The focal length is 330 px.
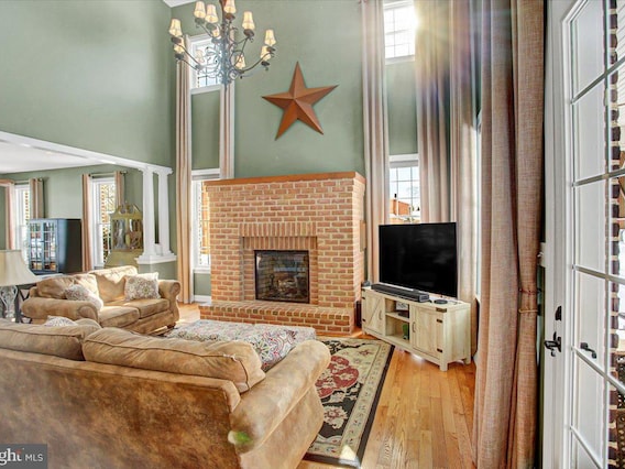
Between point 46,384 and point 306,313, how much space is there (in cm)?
283

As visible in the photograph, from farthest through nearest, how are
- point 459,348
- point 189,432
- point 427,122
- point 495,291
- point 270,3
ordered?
point 270,3 > point 427,122 > point 459,348 > point 495,291 > point 189,432

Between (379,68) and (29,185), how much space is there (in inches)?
303

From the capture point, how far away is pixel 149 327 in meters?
4.05

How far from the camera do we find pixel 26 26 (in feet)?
13.1

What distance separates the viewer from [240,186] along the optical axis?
4706 mm

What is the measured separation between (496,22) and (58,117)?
5018mm

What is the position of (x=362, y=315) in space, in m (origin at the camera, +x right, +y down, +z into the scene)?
(0.63, 1.00, 4.08)

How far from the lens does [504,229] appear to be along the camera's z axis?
5.11 feet

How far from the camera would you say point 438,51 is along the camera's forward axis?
415cm

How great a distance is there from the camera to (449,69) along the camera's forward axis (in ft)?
13.4

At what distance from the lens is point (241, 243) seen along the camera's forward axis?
477 centimetres

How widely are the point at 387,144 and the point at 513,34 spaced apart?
3121 millimetres

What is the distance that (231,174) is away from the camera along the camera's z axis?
17.9 feet

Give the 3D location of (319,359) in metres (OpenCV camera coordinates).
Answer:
(0.04, 0.69, 1.82)

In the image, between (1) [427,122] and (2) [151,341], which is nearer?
(2) [151,341]

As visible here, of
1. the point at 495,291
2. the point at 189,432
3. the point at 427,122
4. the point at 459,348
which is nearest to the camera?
the point at 189,432

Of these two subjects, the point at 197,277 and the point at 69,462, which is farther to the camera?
the point at 197,277

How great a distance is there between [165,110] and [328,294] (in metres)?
4.43

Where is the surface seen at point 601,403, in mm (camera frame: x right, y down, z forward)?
(998, 583, 1106)

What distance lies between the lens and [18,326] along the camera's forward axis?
1.78 m

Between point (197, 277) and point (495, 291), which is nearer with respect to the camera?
point (495, 291)

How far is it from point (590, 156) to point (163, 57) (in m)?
6.66
